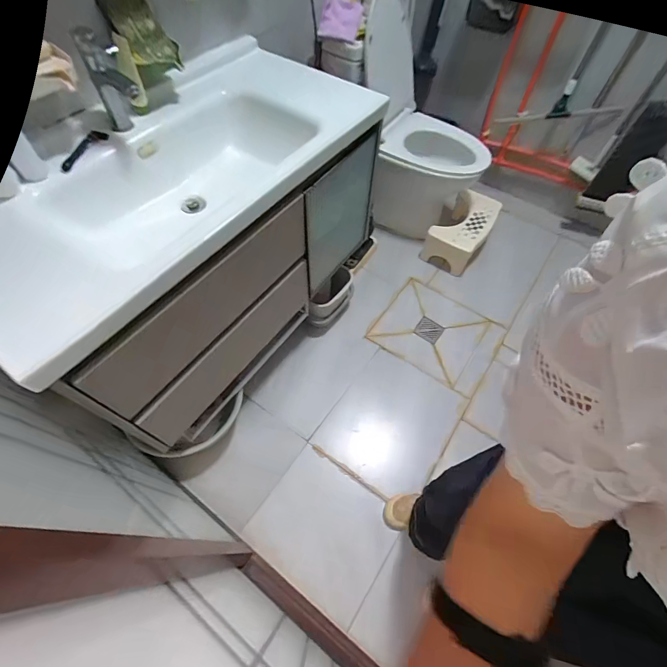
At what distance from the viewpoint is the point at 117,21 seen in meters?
0.747

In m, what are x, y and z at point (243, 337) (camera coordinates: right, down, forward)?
(-0.312, 0.013, 1.216)

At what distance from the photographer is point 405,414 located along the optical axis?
4.308ft

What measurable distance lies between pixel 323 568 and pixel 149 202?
1130 millimetres

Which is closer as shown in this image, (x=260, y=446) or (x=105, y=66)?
(x=105, y=66)

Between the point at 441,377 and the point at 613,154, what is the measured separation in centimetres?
129.8

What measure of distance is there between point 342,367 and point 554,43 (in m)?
1.728

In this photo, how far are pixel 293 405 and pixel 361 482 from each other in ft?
1.172

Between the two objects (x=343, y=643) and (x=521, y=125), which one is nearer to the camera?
(x=343, y=643)

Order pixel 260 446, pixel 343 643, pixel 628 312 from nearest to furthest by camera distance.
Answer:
pixel 628 312 < pixel 343 643 < pixel 260 446

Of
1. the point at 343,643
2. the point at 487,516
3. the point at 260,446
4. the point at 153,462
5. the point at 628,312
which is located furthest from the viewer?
the point at 260,446

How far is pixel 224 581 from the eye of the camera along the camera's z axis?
2.831 ft

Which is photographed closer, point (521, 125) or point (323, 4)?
point (323, 4)

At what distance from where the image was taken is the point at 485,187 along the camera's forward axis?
2.005 m

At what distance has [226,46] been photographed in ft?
3.518

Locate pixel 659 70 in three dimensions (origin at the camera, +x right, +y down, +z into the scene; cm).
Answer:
(130.8, -105.3, 139.9)

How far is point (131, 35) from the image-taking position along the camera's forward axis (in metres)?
0.772

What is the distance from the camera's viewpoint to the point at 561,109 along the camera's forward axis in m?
1.644

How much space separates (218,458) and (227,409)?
0.526ft

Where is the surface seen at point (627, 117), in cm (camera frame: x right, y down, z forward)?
(126.6, -93.0, 150.5)

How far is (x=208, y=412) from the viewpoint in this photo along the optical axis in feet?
3.856

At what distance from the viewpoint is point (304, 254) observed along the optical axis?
1.016 metres

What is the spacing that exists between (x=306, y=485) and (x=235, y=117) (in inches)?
44.76
